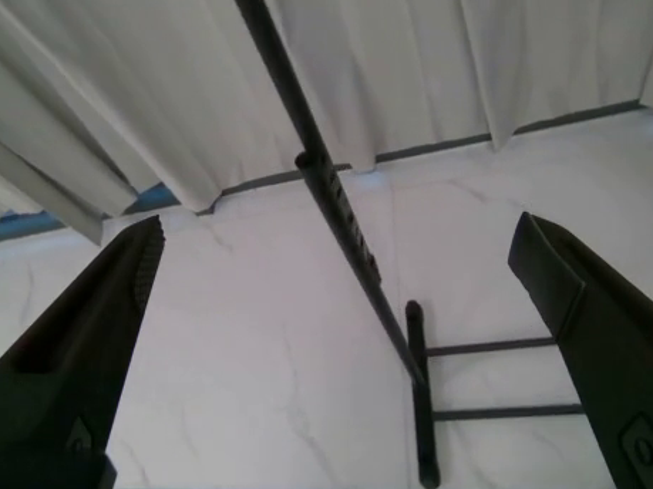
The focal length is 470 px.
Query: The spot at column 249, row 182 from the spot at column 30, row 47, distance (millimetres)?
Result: 715 mm
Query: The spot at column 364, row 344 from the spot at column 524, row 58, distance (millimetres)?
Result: 820 mm
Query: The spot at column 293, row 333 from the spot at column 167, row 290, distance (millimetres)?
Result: 472 mm
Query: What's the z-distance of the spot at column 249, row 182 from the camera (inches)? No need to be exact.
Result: 61 in
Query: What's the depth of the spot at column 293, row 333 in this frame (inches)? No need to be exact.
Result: 48 in
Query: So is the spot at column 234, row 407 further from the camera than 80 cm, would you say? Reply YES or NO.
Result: YES
